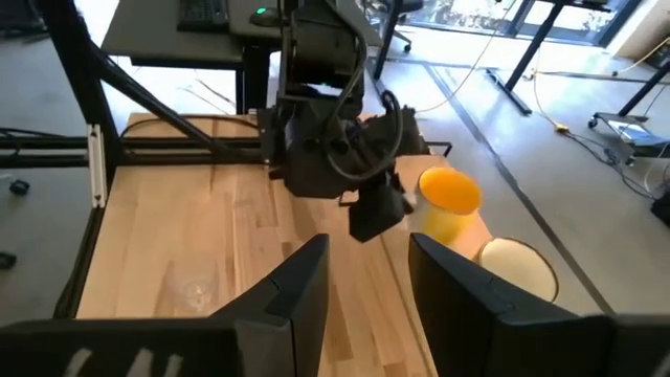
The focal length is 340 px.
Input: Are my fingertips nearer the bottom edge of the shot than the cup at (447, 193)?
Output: Yes.
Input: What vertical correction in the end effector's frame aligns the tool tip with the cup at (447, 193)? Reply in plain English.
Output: The up/down move of the end effector in its own frame that lines it up with the cup at (447, 193) is 110 mm down.
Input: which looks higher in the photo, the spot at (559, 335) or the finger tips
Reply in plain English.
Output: The finger tips are higher in the photo.
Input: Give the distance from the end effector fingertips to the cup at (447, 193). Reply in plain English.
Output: The cup at (447, 193) lies roughly 371 mm from the fingertips.
